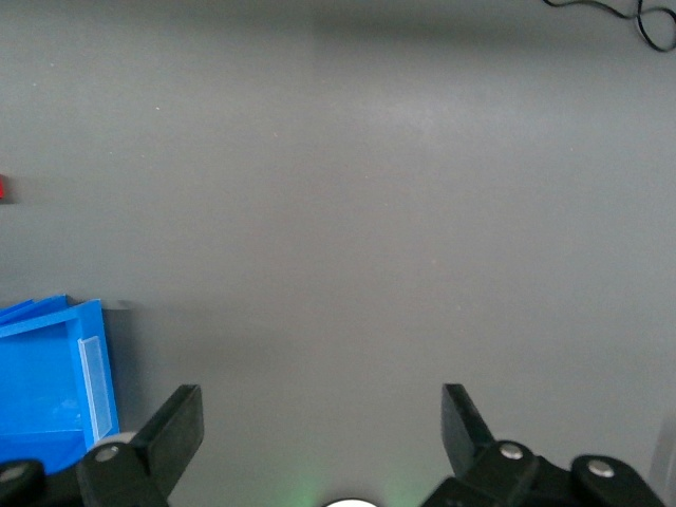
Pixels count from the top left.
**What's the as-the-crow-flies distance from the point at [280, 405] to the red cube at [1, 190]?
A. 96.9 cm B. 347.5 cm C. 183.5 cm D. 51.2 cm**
D. 51.2 cm

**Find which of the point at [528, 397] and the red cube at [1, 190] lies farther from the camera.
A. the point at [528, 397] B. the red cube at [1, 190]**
A. the point at [528, 397]

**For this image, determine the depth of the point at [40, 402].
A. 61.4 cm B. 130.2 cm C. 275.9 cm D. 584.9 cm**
A. 61.4 cm

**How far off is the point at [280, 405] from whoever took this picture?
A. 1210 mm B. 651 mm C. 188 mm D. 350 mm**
B. 651 mm

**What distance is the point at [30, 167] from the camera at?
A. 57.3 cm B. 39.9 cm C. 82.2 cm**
A. 57.3 cm

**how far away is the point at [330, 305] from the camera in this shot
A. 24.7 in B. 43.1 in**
A. 24.7 in

